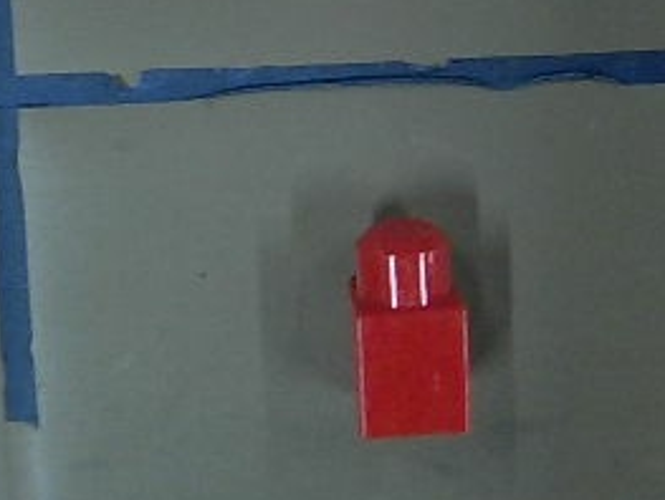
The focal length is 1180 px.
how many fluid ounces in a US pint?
16 fluid ounces
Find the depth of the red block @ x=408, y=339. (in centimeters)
33.2 cm
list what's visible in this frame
Red block, blue tape, grey surface
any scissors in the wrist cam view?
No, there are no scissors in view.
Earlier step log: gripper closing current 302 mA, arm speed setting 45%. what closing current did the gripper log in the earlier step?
The gripper logged a closing current of 302 mA.
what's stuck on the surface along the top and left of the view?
Blue tape
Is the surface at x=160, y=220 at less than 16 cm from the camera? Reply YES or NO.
NO
